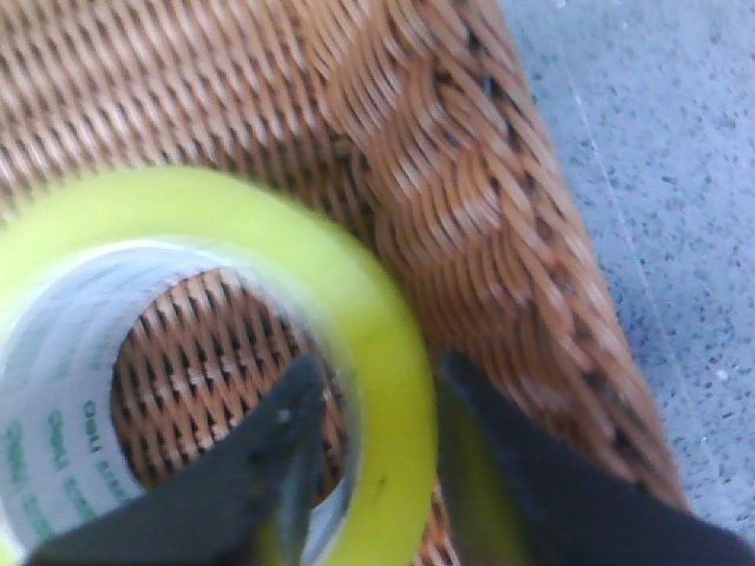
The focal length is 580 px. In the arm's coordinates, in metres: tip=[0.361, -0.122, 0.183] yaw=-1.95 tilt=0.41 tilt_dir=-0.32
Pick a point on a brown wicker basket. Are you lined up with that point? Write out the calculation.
Brown wicker basket: pixel (383, 111)
Going straight down, the gripper lands at: (376, 424)
Offset right in the image ≈ -0.001 m
Offset up in the image ≈ 0.075 m
Image right, in the arm's axes = (cos(yaw), sin(yaw)) = (cos(-1.95), sin(-1.95)) = (-0.370, -0.929)
Image up, in the arm's axes = (-sin(yaw), cos(yaw)) = (0.929, -0.370)
Move = offset right × image right + offset up × image up = -0.001 × (-0.370, -0.929) + 0.075 × (0.929, -0.370) = (0.070, -0.027) m
Target = tip + move = (0.361, -0.122) + (0.070, -0.027) = (0.431, -0.149) m
Distance to move = √(0.070² + (-0.027)²) = 0.075 m
Lined up (within 0.02 m)? 0.075 ≥ 0.02, so no
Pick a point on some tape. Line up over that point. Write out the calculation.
Tape: pixel (90, 252)
Going straight down, the gripper lands at: (376, 424)
Offset right in the image ≈ -0.058 m
Offset up in the image ≈ 0.033 m
Image right, in the arm's axes = (cos(yaw), sin(yaw)) = (cos(-1.95), sin(-1.95)) = (-0.370, -0.929)
Image up, in the arm's axes = (-sin(yaw), cos(yaw)) = (0.929, -0.370)
Move = offset right × image right + offset up × image up = -0.058 × (-0.370, -0.929) + 0.033 × (0.929, -0.370) = (0.052, 0.042) m
Target = tip + move = (0.361, -0.122) + (0.052, 0.042) = (0.413, -0.080) m
Distance to move = √(0.052² + 0.042²) = 0.067 m
Already lined up (within 0.02 m)? 0.067 ≥ 0.02, so no
